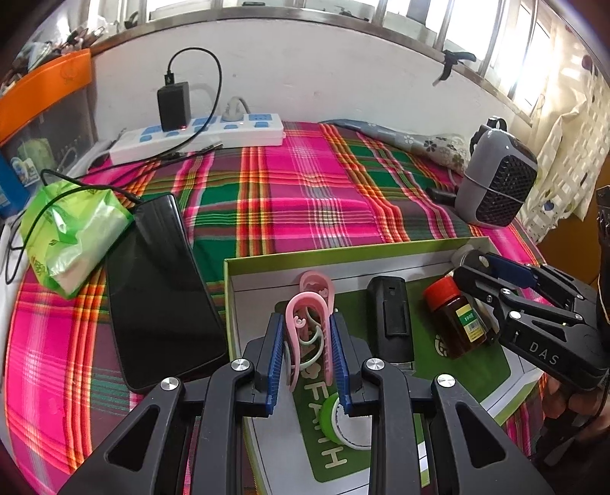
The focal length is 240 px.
What's the camera's distance to the surface at x=280, y=144 (mm)? Leave out the unit.
289
Less than 74 mm between the lens and the surface at x=302, y=344? Return a boolean.
false
How far off is the surface at x=488, y=313 from the surface at x=276, y=357 (mm)? Leave out the unit.
175
Estimate how far from the lens the surface at x=187, y=364 is. Answer in mm. Leave out the unit.
112
Depth to the surface at x=276, y=357, please. Answer in mm. Leave out the unit.
84
